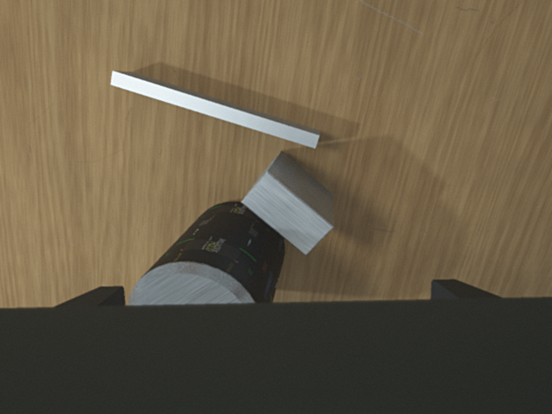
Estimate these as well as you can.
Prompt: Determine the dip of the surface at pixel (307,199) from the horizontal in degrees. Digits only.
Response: 89

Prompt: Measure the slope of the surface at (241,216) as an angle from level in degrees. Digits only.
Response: 90

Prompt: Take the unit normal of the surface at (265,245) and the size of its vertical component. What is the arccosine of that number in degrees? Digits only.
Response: 90

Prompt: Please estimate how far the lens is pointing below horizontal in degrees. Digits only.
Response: 70

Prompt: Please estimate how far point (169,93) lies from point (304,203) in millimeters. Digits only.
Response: 114

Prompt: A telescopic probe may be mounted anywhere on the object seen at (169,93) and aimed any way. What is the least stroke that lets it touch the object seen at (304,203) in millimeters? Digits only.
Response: 12

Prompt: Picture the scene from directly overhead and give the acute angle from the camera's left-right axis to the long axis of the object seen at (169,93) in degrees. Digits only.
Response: 16

